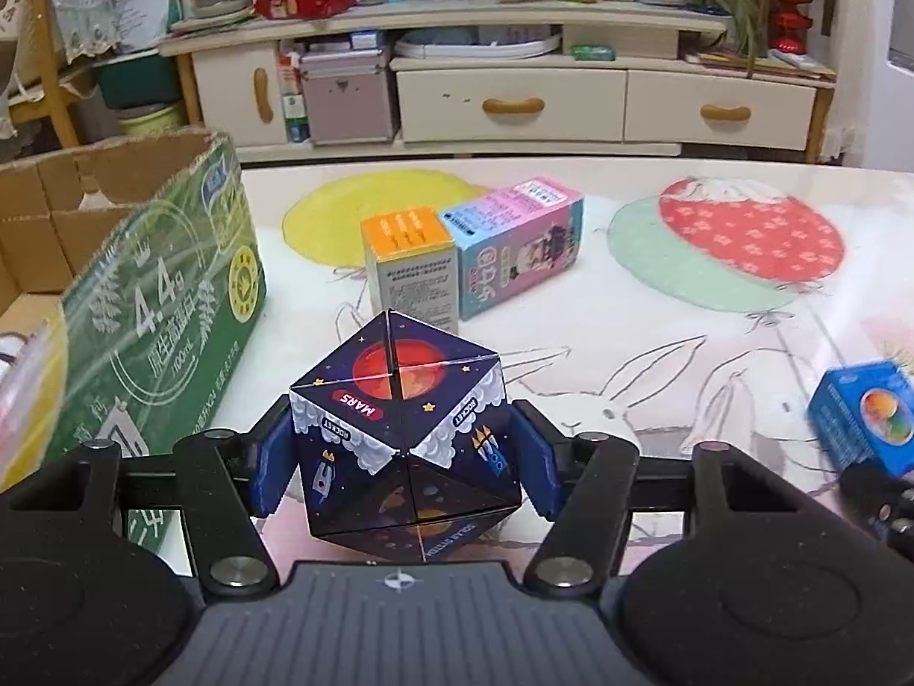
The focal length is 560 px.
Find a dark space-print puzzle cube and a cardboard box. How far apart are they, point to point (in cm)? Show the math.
Dark space-print puzzle cube: at (408, 467), depth ~ 11.5 cm
Cardboard box: at (408, 248), depth ~ 25.3 cm
Offset across the image ~ 5.5 cm
Depth offset = 25.3 - 11.5 = 13.8 cm
Distance = sqrt(offset across the image**2 + depth offset**2) = sqrt(5.5**2 + 13.8**2) = 14.9 cm
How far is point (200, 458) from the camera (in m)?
0.092
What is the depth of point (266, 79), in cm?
124.9
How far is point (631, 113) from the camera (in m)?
1.200
